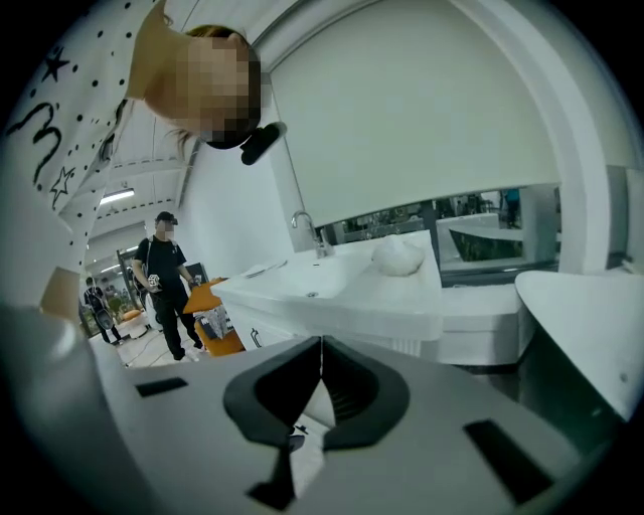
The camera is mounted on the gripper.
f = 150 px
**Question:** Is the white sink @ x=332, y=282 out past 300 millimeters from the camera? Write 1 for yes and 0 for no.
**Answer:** 1

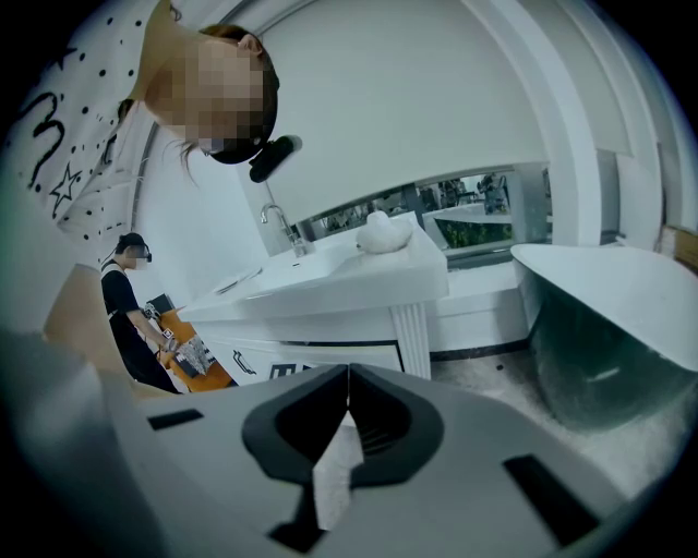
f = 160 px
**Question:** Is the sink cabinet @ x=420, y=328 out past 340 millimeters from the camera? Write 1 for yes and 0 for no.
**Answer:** 0

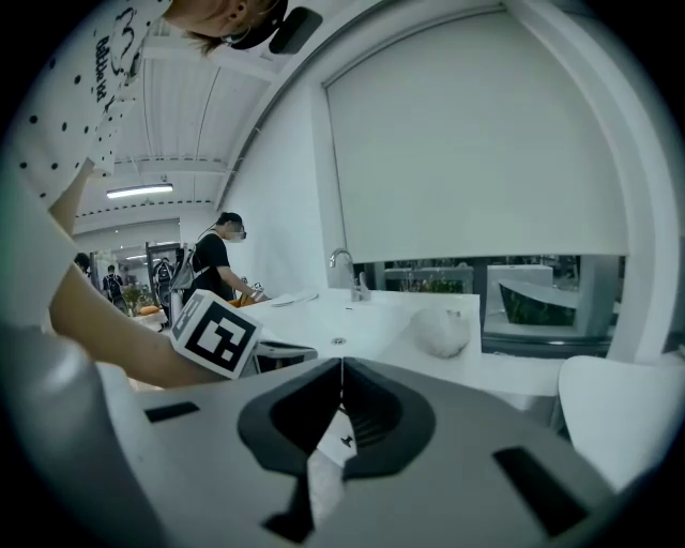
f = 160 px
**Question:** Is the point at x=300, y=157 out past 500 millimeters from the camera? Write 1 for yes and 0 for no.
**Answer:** 1

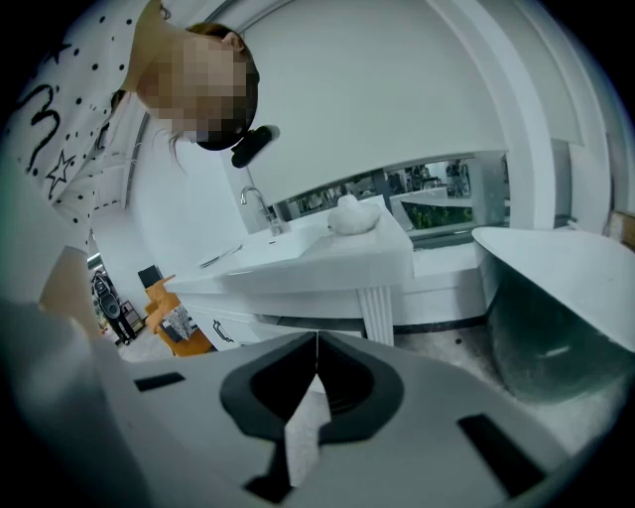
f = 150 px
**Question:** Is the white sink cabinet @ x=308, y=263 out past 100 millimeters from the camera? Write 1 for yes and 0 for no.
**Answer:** 1

